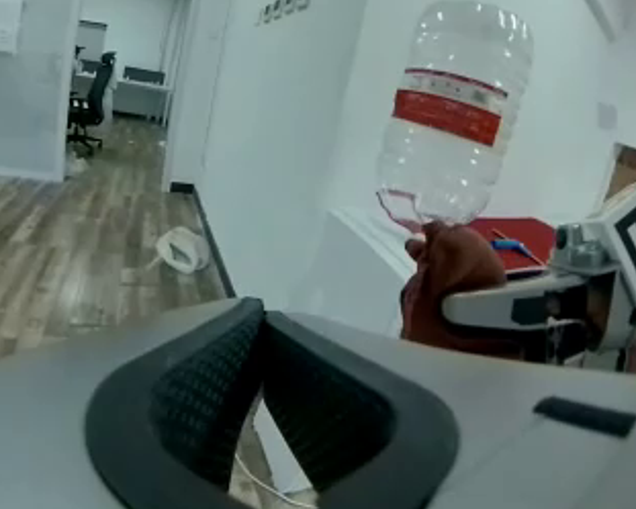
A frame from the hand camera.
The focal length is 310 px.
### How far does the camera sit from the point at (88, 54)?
10.2 feet.

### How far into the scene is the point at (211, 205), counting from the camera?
6.4 feet.

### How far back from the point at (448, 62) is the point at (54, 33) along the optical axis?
2.9 feet.

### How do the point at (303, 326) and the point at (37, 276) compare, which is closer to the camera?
The point at (303, 326).

